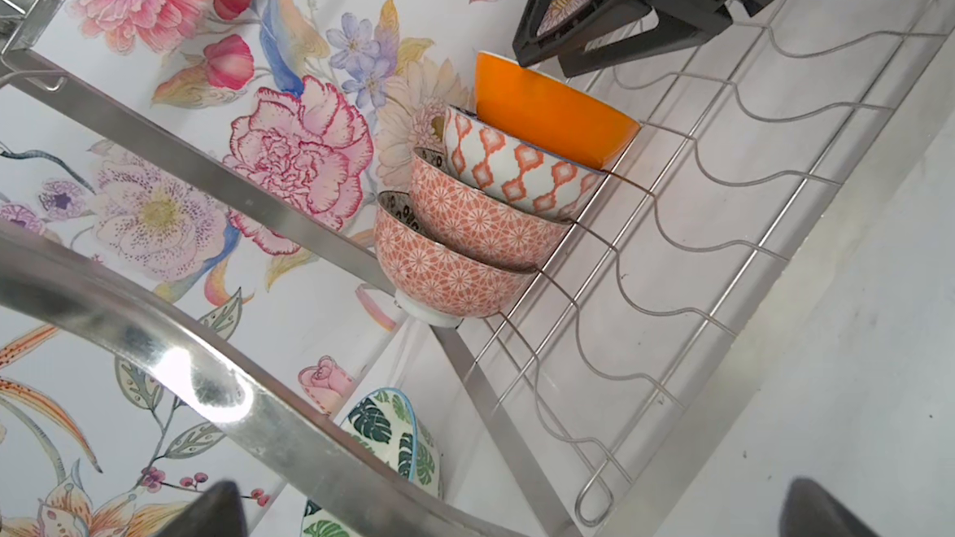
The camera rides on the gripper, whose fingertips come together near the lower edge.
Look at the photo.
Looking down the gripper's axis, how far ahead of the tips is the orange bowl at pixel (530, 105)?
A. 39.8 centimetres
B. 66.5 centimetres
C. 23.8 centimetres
C
